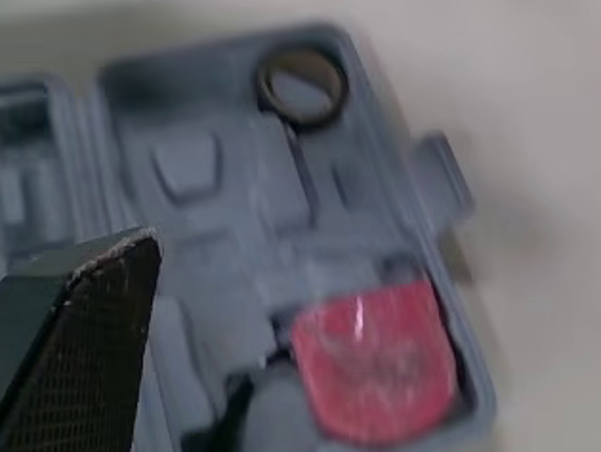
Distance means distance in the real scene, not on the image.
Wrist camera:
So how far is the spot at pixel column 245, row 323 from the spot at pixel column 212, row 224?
Roughly 4.6 centimeters.
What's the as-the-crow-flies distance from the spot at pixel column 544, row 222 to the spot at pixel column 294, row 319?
I'd say 12.4 centimeters.
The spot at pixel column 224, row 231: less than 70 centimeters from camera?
Yes.
